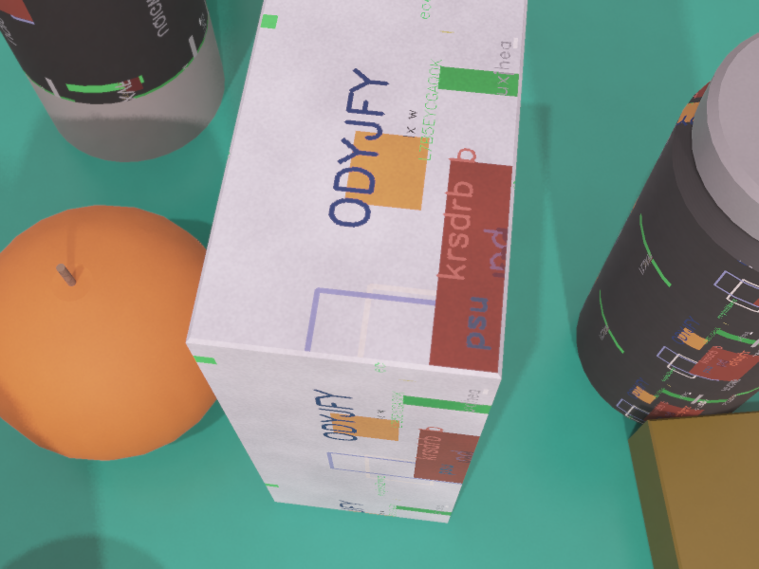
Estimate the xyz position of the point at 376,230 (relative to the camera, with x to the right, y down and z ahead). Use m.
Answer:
(-0.001, -0.011, 0.179)

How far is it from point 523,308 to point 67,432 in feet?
0.557

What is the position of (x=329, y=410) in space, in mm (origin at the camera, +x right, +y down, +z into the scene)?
(-11, 28, 200)

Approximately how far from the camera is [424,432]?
0.207 metres

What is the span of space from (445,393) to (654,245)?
0.091 m

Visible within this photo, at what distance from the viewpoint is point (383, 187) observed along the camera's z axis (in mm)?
184

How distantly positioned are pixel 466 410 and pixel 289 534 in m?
0.142

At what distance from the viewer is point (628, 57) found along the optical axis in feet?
1.284

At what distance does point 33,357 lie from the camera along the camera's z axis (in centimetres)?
25.7

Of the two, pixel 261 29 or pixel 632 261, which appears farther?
pixel 632 261

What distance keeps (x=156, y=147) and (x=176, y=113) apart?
19 mm

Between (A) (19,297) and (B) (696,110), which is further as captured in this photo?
(A) (19,297)

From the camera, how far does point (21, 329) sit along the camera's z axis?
0.849ft

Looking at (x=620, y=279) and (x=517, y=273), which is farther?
(x=517, y=273)

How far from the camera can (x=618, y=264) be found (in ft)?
0.888

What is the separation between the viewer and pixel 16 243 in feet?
0.910

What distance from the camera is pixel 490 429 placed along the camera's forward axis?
0.322 m

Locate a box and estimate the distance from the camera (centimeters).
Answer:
[365,248], 17.8 centimeters
